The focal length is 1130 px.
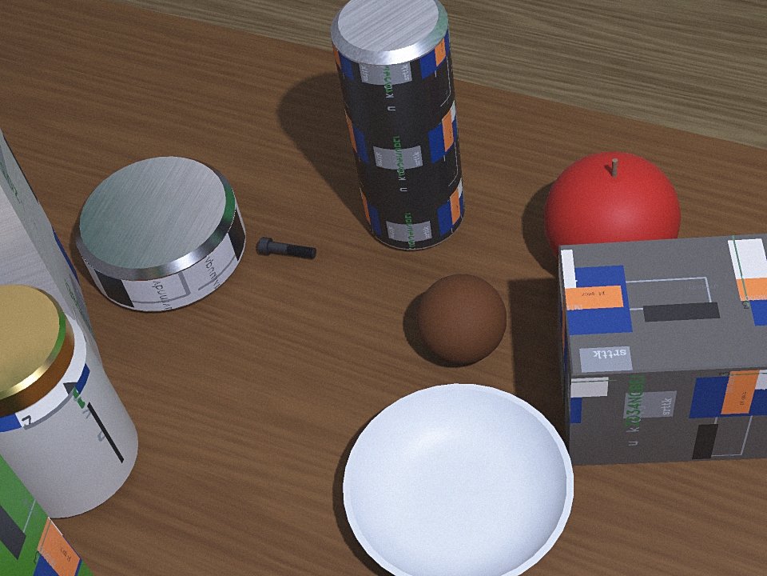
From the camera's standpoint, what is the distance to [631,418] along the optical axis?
0.47 m

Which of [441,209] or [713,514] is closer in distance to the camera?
[713,514]

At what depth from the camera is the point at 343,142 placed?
2.123 ft

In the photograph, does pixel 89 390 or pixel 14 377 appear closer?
pixel 14 377

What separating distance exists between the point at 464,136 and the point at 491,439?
201 mm

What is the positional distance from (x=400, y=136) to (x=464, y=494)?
0.542 ft

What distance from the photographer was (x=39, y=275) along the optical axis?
0.50 m

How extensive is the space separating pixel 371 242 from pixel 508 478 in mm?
159

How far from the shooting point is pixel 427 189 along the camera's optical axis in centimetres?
55.3

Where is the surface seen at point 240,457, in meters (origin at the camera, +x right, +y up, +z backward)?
(-0.067, -0.079, -0.527)

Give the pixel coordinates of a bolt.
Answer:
[284,249]

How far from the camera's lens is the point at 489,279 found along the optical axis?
1.885ft

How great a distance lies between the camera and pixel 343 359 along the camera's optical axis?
1.820ft

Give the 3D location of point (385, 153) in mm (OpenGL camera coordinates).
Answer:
(1, 64, -532)

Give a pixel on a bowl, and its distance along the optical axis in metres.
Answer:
(459, 484), 0.501 metres

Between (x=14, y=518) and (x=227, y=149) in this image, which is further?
(x=227, y=149)

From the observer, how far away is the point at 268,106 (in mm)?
673

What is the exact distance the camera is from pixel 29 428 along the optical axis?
1.493ft

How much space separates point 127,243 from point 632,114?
129.2 centimetres
